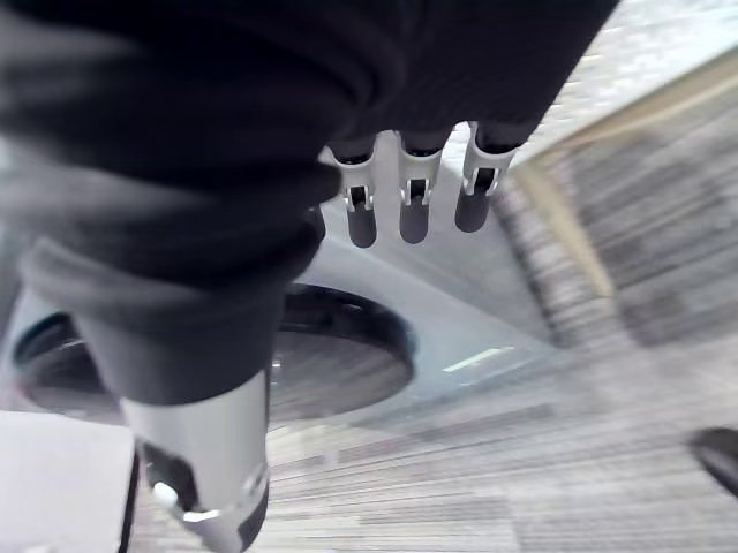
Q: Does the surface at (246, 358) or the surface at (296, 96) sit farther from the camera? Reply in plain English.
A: The surface at (246, 358) sits farther back.
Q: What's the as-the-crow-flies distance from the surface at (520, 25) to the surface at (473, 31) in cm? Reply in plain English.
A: It's about 0.8cm.
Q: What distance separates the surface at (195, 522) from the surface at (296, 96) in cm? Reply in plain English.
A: Just about 11.3cm.
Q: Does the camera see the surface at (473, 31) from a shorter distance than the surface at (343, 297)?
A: yes
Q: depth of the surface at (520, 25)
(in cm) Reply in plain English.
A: Approximately 6.2cm.
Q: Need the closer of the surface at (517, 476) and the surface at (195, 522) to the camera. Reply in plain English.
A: It looks like the surface at (195, 522) is nearer.
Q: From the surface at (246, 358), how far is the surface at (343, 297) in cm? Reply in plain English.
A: Best guess: 25.8cm.
